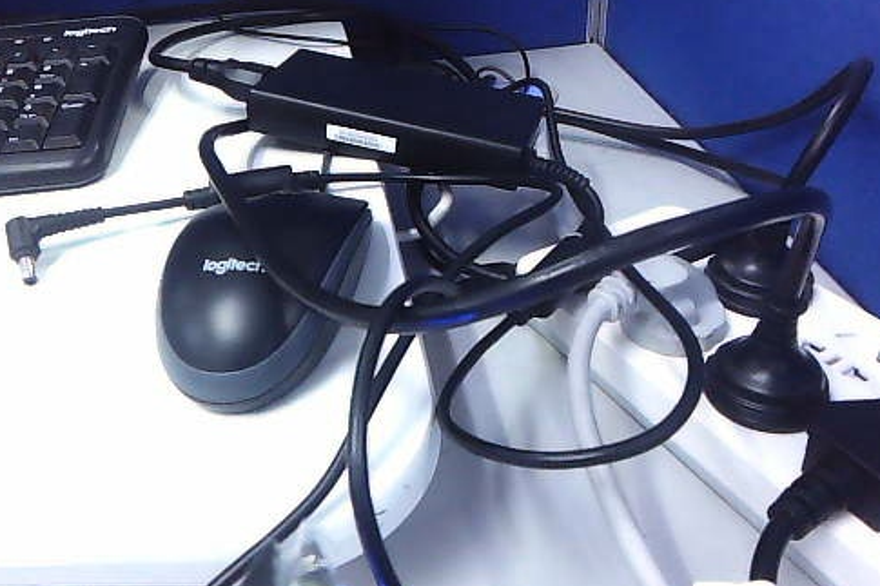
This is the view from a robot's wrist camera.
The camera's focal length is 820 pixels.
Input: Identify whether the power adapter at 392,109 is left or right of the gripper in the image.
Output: right
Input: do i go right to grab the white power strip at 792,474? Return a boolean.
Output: true
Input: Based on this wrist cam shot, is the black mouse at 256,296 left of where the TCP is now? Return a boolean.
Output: true
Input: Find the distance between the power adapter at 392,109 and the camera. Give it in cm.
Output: 36.9 centimetres
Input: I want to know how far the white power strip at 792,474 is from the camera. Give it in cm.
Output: 23.9 centimetres
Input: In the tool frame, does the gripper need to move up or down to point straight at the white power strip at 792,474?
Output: down
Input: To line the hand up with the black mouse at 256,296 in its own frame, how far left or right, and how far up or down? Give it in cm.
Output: left: 2.6 centimetres, down: 6.0 centimetres
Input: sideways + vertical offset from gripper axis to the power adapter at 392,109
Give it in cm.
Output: right: 1.5 centimetres, down: 6.4 centimetres
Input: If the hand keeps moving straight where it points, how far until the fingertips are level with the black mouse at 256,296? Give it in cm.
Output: 13.3 centimetres
